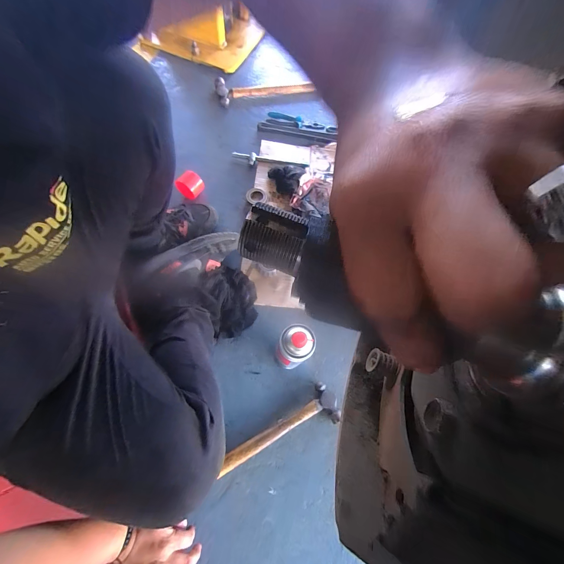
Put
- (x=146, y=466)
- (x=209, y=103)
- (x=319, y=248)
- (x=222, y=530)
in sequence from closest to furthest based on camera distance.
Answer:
(x=319, y=248)
(x=146, y=466)
(x=222, y=530)
(x=209, y=103)

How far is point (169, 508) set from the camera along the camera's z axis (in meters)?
0.367

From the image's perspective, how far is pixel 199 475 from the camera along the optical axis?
1.233ft

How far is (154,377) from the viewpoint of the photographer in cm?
43.8

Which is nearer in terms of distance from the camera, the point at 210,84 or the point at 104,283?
the point at 104,283

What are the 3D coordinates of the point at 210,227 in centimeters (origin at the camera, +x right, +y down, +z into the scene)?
(-19.6, -15.1, 75.3)

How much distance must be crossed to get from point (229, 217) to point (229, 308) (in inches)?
11.48

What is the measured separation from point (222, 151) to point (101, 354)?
2.384 ft

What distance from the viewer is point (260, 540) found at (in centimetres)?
53.5

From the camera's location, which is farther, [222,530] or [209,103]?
[209,103]

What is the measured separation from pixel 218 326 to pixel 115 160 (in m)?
0.412

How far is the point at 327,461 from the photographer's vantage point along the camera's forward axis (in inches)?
22.90

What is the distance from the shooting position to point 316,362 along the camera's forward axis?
671 mm

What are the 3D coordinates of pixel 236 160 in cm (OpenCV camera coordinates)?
(-14.5, -38.8, 87.6)

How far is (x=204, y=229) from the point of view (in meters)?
0.742

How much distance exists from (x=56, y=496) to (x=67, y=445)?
0.213 feet

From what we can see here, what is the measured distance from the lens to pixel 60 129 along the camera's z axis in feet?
0.997

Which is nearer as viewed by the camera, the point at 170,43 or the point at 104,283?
the point at 104,283

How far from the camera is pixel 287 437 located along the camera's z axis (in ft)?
1.968

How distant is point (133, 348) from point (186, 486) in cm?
22.8

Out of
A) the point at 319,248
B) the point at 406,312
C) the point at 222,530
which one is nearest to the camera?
the point at 406,312

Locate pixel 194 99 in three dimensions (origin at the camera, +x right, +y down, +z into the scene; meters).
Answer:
(-0.319, -0.664, 0.994)

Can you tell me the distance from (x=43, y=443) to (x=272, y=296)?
19.38 inches
